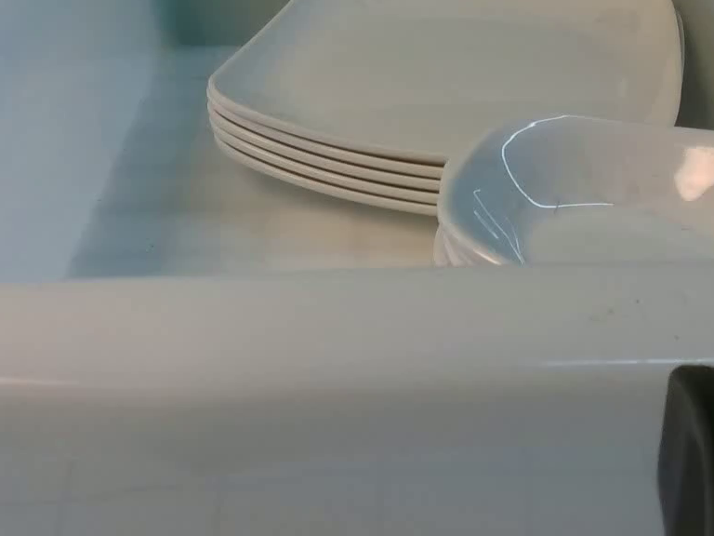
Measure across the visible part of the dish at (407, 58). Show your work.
Actual size ≈ 23.2 cm
Edges: (240, 49), (679, 85)
Size in the image = √((679 − 240)² + (85 − 49)²) = 440 px
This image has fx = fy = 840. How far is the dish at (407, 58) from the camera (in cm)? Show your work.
Depth = focal length × actual size / size in the image = 840 × 23.2 / 440 = 44.3 cm
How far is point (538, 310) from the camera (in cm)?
14.4
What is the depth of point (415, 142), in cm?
40.1
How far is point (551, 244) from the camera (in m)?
0.27
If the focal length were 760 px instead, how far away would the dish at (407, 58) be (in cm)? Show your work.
Depth = focal length × actual size / size in the image = 760 × 23.2 / 440 = 40.1 cm
